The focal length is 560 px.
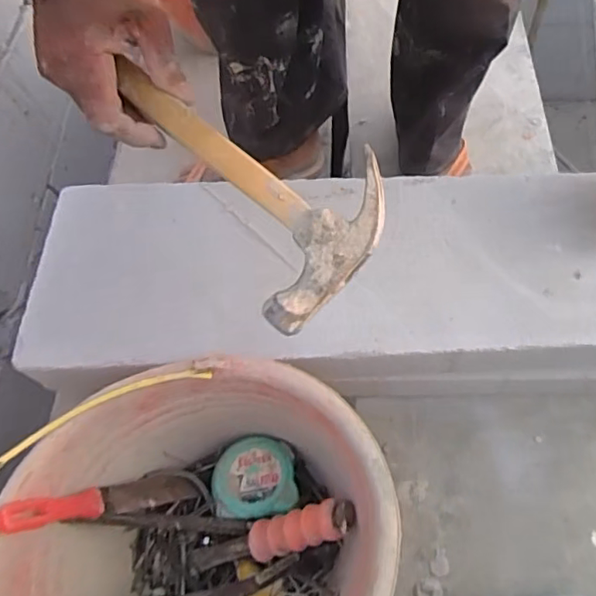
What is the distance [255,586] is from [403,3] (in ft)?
1.985

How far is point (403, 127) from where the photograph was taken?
2.374ft

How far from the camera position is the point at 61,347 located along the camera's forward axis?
571mm

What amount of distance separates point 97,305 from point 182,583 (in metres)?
0.272

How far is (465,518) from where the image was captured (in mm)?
604

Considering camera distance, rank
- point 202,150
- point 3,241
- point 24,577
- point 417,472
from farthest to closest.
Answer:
point 3,241 → point 417,472 → point 24,577 → point 202,150

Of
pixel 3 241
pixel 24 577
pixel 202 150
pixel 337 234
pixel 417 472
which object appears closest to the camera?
pixel 337 234

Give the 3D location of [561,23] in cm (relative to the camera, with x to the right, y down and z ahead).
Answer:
(83.1, -86.5, 152.5)

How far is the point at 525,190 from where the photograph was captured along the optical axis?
0.563 meters

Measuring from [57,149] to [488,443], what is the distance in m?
1.086

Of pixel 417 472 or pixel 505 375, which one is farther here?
pixel 417 472

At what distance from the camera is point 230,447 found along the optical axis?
2.026ft

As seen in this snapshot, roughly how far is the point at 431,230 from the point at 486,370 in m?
0.155

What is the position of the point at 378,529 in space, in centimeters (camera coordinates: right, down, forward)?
(6.7, 17.0, 44.4)

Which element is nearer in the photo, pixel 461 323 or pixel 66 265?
pixel 461 323

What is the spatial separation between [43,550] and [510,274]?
18.07 inches

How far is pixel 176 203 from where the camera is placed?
623 mm

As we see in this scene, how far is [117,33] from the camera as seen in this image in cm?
39.1

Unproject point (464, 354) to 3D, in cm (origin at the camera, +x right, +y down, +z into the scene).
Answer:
(16.5, 5.3, 52.9)

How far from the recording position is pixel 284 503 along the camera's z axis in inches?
23.10

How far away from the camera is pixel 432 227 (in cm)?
56.9

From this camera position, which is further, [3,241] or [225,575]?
[3,241]

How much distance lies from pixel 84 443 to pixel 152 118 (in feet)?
0.904
